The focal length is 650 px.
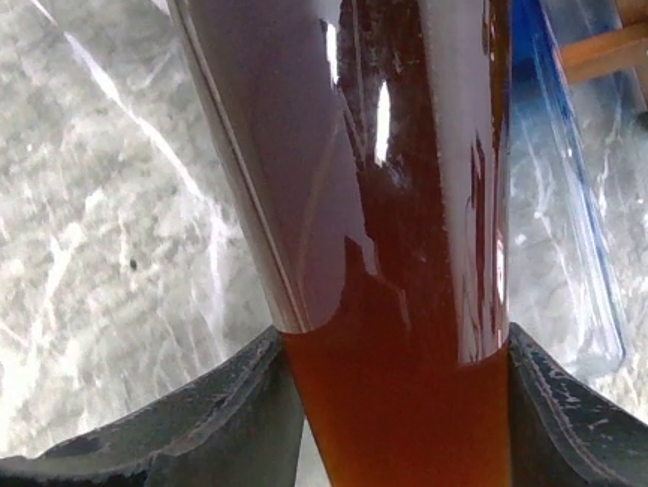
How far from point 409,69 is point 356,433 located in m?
0.064

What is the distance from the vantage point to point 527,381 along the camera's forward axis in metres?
0.102

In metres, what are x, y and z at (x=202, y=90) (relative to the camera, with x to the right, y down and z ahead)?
(-0.020, -0.026, 0.117)

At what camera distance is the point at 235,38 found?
0.360 ft

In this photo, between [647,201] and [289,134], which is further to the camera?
[647,201]

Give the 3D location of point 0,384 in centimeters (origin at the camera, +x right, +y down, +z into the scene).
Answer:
(-10.6, 4.7, 23.3)

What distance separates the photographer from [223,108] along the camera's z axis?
114 millimetres

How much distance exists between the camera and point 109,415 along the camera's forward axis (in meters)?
0.238

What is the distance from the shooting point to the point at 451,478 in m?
0.115

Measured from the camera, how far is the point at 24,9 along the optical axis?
27.2 centimetres

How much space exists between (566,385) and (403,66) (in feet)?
0.189

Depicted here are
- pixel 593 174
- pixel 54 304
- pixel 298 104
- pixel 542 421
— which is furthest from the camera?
pixel 593 174

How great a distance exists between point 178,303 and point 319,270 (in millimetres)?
154

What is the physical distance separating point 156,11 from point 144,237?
9.9 centimetres

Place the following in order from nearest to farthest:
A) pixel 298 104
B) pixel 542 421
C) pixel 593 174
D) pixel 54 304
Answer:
pixel 542 421
pixel 298 104
pixel 54 304
pixel 593 174

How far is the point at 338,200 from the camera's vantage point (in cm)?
10.7

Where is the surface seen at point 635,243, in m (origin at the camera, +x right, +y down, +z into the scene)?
(0.162, 0.000, 0.316)

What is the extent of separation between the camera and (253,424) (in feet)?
0.332

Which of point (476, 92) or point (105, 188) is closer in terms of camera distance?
point (476, 92)

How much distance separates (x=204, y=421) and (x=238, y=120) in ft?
0.163

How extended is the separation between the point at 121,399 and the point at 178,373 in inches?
0.80

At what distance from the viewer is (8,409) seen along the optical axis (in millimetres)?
231
